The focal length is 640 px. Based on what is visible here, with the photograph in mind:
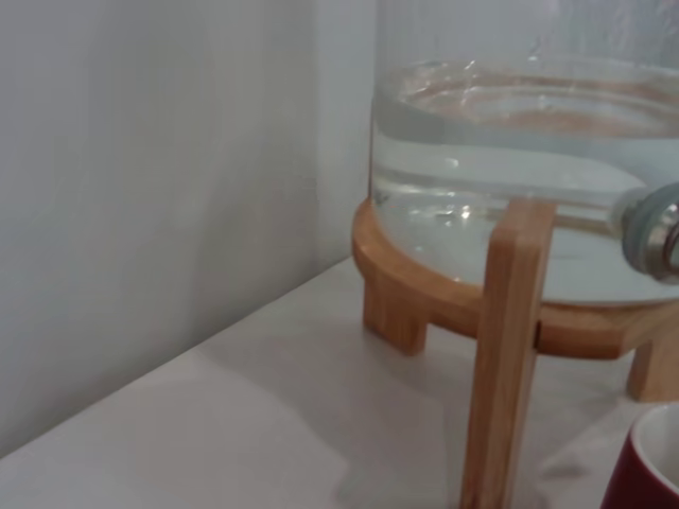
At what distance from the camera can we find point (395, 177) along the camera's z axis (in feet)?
0.829

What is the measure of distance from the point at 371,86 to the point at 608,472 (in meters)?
0.277

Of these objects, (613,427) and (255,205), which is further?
(255,205)

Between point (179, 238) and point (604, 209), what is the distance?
0.714 feet

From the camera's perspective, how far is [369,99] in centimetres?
44.2

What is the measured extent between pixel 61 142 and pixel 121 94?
3.5cm

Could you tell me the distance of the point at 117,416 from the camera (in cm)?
31.8

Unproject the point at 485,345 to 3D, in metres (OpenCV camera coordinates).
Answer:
(0.046, 0.027, 0.195)

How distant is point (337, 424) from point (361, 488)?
0.134 ft

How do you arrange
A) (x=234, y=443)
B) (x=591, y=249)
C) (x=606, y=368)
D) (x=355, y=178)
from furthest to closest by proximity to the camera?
(x=355, y=178) → (x=606, y=368) → (x=234, y=443) → (x=591, y=249)

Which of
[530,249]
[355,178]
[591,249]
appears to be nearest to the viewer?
[530,249]

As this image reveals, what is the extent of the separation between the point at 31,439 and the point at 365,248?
0.619 ft

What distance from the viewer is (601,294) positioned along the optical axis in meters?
0.219

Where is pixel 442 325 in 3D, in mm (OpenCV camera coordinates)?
(39, 24, 227)

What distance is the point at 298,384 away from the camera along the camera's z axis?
341 millimetres

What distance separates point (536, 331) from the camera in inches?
8.39

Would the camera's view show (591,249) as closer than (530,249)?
No

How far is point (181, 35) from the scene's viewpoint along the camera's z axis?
0.306 meters

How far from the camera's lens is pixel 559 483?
0.283 meters

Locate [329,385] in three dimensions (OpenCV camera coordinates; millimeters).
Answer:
(-2, 68, 341)

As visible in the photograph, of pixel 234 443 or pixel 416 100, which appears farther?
pixel 234 443

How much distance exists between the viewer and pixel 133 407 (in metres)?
0.323

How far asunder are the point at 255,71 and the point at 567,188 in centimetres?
19.8
